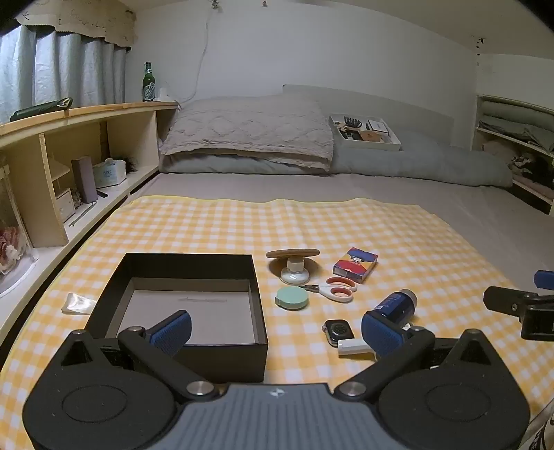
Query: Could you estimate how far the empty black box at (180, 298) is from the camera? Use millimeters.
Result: The camera is 380mm from the empty black box at (180, 298).
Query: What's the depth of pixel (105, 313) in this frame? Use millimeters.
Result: 268mm from the camera.
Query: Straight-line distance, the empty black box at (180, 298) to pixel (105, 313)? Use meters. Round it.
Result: That's roughly 0.13m.
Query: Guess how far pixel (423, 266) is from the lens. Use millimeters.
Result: Roughly 501mm.
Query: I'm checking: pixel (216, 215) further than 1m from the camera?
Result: No
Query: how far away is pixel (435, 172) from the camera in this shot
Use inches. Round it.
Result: 44in, roughly.
